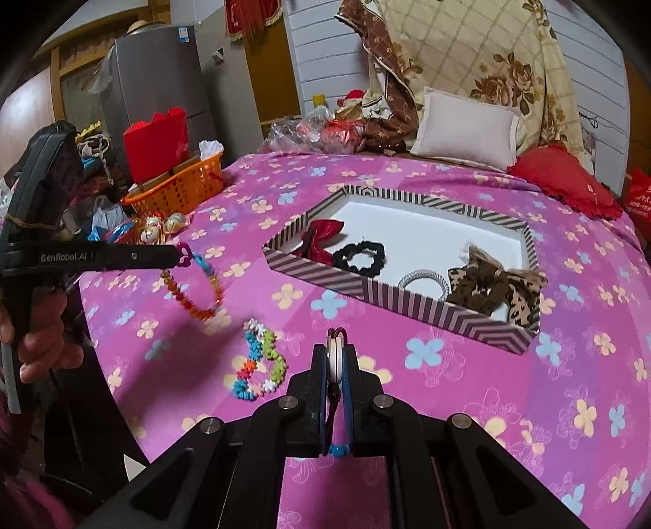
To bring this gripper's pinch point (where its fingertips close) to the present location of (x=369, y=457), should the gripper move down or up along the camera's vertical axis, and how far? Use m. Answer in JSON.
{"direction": "down", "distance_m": 0.088}

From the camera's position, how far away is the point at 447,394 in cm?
18.0

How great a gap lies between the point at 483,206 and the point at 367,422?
495mm

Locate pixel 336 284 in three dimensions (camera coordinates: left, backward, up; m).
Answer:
(-0.009, -0.277, 0.005)

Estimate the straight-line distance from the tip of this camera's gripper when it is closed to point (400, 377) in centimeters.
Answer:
10.2

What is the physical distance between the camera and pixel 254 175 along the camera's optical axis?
71.9 cm

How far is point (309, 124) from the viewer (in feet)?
3.122

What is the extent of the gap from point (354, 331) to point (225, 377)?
0.137 metres

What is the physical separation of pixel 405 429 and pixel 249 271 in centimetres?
31.7

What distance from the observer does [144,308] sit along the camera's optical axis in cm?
32.0

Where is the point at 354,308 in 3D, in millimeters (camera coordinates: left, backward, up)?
(-29, -267, -21)

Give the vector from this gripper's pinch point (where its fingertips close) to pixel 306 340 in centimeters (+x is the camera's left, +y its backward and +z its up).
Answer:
(2.2, -11.4, -1.4)

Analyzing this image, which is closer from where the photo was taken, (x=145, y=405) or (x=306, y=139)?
(x=145, y=405)

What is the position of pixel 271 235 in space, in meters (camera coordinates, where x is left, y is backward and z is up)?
(0.095, -0.411, 0.091)

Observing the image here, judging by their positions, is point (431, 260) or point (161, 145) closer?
point (431, 260)

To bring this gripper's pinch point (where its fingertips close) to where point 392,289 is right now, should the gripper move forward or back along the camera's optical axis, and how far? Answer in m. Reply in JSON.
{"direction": "forward", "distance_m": 0.102}

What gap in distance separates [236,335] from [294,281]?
100 millimetres

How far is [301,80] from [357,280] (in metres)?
1.393

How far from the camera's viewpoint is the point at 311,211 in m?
0.380

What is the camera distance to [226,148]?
1593 mm

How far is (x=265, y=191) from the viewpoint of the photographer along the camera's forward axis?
59.3 centimetres

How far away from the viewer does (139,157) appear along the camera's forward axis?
1.456ft

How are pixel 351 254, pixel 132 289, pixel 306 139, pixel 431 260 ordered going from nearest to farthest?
1. pixel 431 260
2. pixel 351 254
3. pixel 132 289
4. pixel 306 139

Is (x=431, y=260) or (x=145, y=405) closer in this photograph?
(x=145, y=405)

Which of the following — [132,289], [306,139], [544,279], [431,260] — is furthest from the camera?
[306,139]

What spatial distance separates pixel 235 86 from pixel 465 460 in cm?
196.2

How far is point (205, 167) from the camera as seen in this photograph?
0.586m
